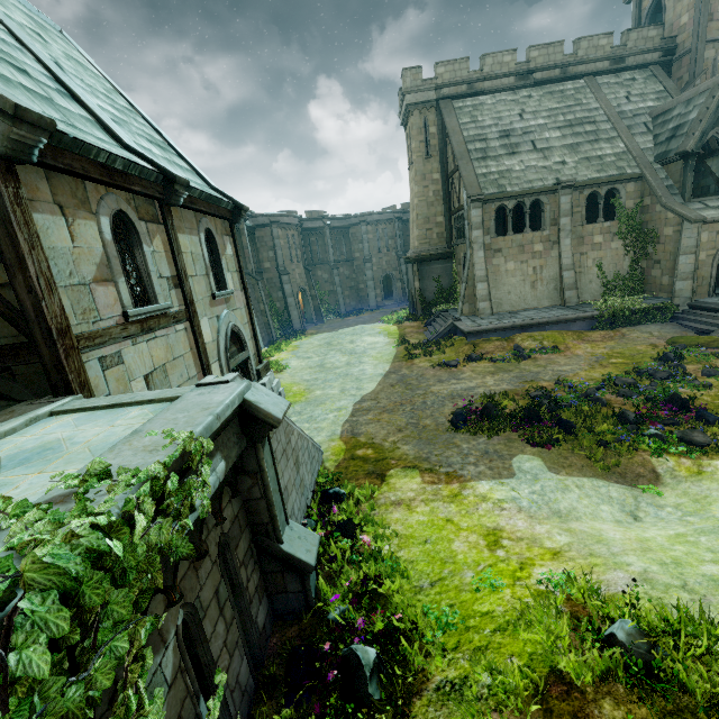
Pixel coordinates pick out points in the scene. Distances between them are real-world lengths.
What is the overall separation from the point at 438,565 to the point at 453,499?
1.91m

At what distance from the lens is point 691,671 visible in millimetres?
3475

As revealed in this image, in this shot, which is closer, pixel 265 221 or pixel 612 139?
pixel 612 139

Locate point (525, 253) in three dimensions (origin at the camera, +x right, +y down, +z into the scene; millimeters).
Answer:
(9680, -6202, 21000)

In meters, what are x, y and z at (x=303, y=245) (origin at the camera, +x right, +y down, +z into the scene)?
(-5.43, -11.13, 35.09)

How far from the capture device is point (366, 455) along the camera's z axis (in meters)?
10.0

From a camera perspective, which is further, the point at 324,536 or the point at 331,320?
the point at 331,320

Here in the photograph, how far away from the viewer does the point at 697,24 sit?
829 inches

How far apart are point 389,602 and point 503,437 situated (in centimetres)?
589

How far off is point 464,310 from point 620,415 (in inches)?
517

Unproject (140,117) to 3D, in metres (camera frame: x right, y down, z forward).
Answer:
(-6.95, -7.70, 11.44)

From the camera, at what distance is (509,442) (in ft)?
31.8

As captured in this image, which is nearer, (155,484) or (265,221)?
(155,484)

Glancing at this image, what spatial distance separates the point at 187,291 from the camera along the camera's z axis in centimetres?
897

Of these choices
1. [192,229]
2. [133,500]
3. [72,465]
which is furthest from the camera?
[192,229]

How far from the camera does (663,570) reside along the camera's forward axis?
197 inches

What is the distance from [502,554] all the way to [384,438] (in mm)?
5222

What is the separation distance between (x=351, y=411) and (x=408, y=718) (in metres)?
9.47

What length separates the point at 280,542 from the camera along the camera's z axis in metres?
5.41

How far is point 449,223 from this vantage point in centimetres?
2566

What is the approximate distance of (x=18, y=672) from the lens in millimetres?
1491

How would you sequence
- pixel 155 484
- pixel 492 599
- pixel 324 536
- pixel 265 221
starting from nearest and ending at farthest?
1. pixel 155 484
2. pixel 492 599
3. pixel 324 536
4. pixel 265 221

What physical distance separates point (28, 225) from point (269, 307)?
26.3 m
